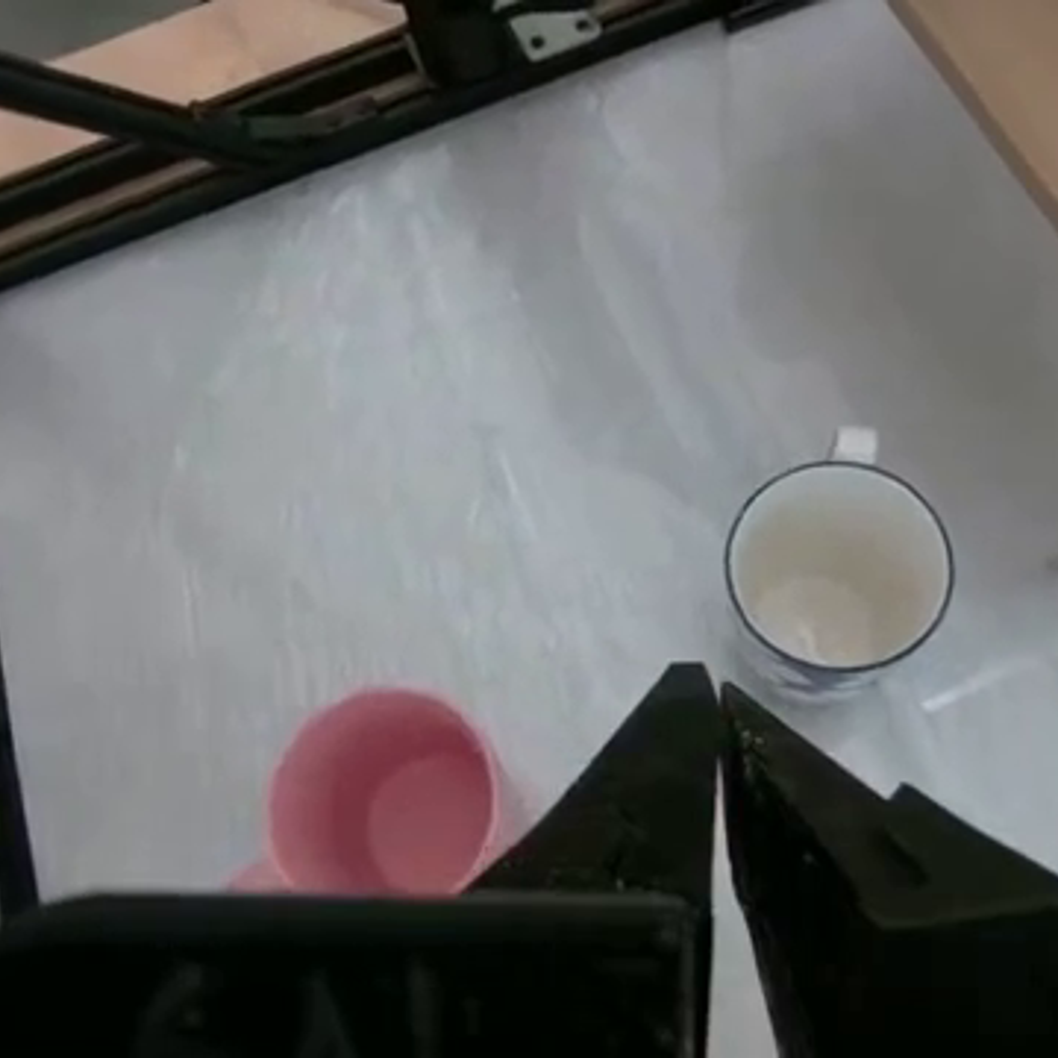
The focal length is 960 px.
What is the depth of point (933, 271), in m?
0.53
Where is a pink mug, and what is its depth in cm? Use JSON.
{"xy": [389, 800], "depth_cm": 43.1}
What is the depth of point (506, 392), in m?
0.53
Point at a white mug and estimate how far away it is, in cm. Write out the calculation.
Pixel: (836, 577)
Opposite edges: (749, 636), (923, 501)
Apparent size = sqrt((923 - 749)**2 + (636 - 501)**2) = 220 px
Physical size ~ 8.5 cm
Distance from the camera = focal length * physical size / apparent size = 960 * 8.5 / 220 = 37.1 cm
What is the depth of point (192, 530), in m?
0.51
